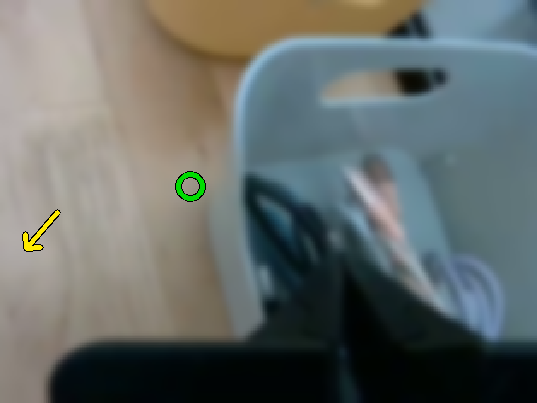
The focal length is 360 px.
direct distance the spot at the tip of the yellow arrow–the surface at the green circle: 6.0 cm
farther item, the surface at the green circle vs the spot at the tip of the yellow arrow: The surface at the green circle
